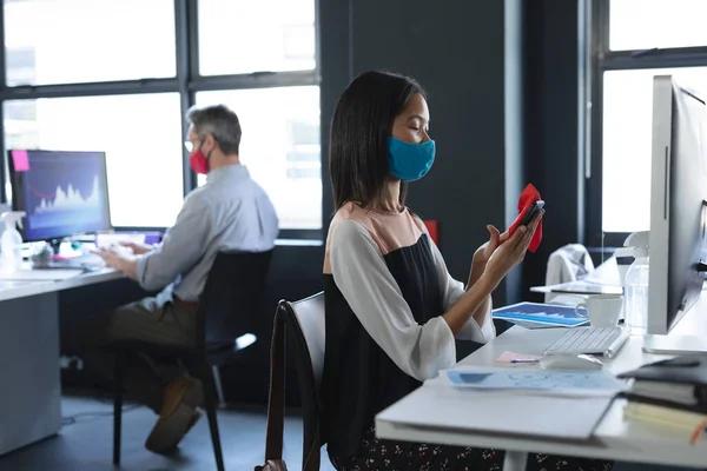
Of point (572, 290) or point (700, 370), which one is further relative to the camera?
point (572, 290)

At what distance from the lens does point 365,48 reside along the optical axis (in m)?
3.44

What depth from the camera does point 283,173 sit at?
410 cm

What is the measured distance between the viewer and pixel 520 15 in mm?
3535

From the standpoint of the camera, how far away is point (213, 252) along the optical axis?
321cm

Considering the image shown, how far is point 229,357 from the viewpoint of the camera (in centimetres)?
318

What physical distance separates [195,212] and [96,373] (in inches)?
57.2

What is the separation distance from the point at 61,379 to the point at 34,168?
1.34 metres

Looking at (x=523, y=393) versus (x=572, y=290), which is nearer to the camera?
(x=523, y=393)

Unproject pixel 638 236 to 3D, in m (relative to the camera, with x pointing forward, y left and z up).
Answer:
(1.98, -0.64, 0.00)

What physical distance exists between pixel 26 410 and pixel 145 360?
1.57 ft

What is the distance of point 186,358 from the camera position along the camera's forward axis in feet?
10.2

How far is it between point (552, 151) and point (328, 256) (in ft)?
7.31

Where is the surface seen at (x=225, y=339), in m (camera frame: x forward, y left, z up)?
(3.12, 0.45, -0.37)

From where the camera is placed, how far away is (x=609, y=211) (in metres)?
3.74

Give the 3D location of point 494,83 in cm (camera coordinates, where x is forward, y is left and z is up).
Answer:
(326, -52, 56)

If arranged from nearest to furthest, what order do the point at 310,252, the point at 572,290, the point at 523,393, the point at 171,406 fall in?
1. the point at 523,393
2. the point at 572,290
3. the point at 171,406
4. the point at 310,252

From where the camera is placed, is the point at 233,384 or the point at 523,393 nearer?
the point at 523,393

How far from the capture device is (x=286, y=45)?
404cm

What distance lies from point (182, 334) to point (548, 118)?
5.75 ft

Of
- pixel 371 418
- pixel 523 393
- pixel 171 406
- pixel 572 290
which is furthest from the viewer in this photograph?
pixel 171 406

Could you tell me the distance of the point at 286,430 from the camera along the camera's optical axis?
3.55 metres

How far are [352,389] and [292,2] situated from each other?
8.99ft
